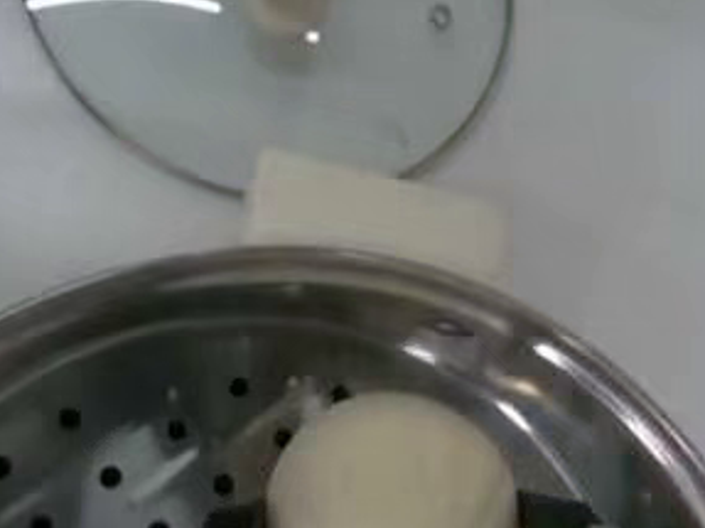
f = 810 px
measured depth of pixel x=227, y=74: 45.3cm
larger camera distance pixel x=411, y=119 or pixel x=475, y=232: Pixel x=411, y=119
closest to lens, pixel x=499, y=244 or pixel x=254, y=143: Pixel x=499, y=244
